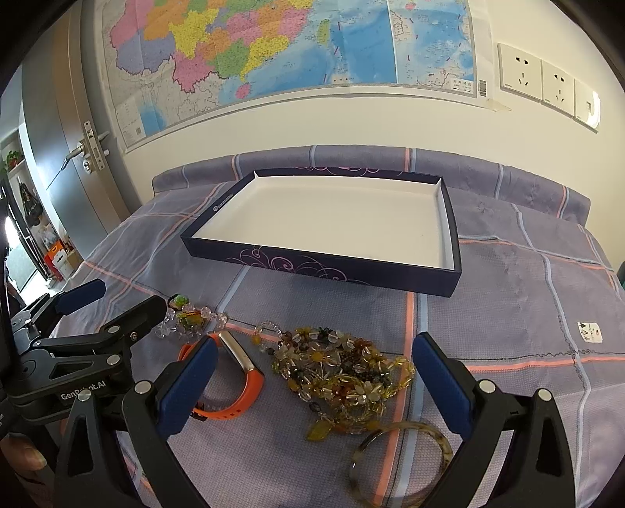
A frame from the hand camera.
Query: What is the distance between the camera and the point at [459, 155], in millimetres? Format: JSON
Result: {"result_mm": 310}
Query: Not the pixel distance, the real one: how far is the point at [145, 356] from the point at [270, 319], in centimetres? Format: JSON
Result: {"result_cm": 12.9}
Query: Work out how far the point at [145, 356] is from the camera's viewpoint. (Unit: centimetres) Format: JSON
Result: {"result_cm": 17.3}
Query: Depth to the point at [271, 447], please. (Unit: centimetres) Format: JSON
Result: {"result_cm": 11.8}
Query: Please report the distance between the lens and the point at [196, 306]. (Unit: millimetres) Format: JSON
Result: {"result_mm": 214}
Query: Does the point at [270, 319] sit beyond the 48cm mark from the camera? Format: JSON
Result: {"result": false}
